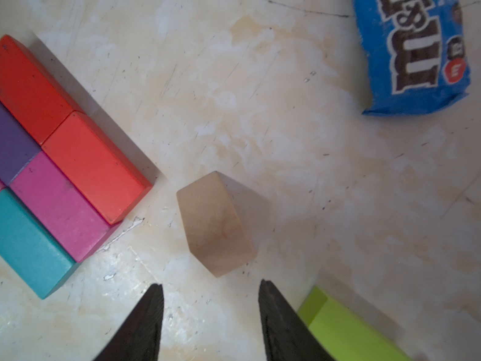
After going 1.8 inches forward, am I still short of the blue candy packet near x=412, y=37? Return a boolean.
true
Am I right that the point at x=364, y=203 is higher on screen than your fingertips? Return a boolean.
true
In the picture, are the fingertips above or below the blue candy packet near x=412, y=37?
below
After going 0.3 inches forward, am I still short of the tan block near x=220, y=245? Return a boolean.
true
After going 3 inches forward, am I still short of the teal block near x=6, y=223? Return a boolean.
false
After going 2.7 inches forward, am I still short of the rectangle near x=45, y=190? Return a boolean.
false
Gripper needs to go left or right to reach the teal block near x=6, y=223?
left
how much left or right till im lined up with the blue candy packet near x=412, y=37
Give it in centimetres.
right by 11 centimetres
